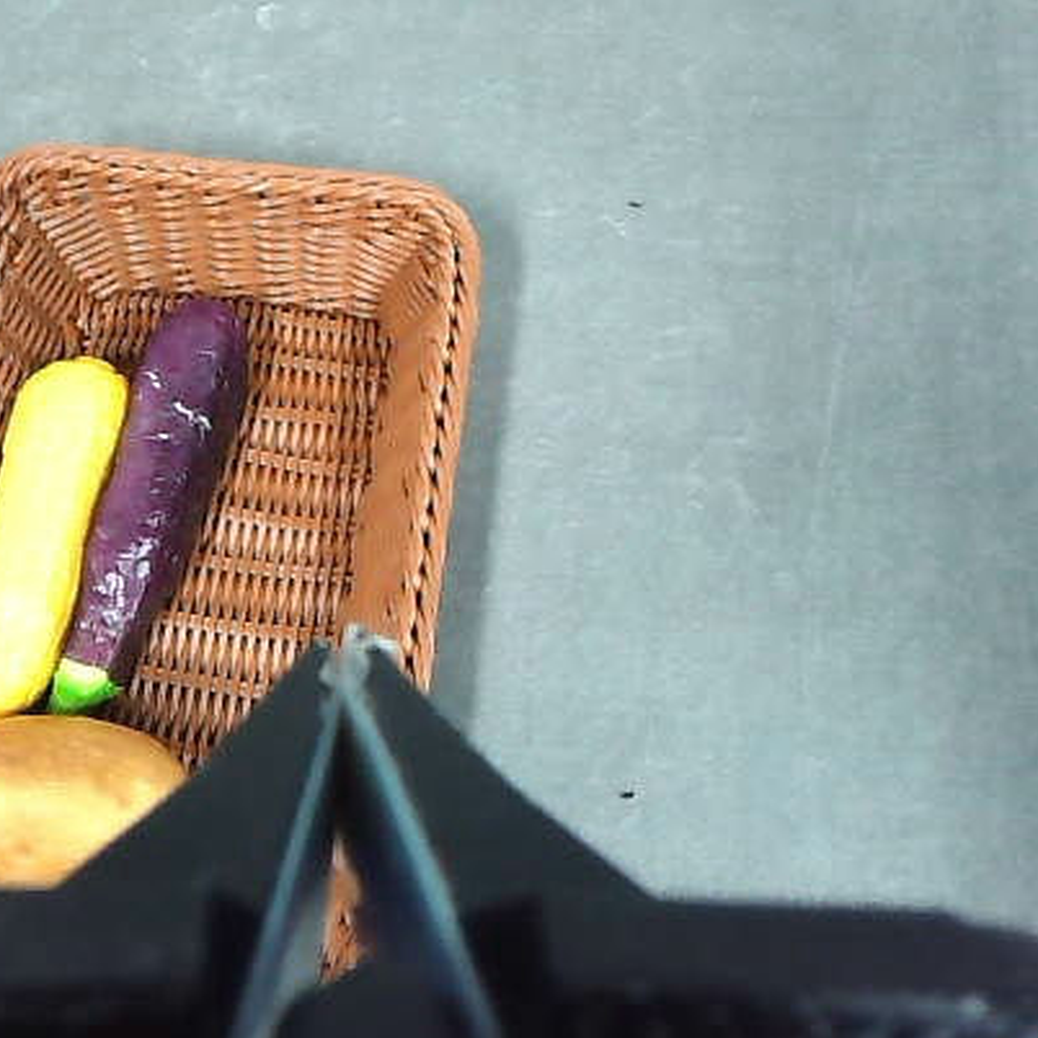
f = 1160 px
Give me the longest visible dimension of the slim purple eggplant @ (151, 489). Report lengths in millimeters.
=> 143
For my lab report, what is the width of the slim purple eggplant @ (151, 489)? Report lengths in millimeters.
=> 36
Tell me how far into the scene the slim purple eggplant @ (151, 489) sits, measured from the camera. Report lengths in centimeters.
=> 41
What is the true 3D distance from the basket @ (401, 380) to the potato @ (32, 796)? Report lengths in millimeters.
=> 195
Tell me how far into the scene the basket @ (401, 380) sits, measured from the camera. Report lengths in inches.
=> 17
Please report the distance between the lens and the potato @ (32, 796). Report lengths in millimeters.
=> 359
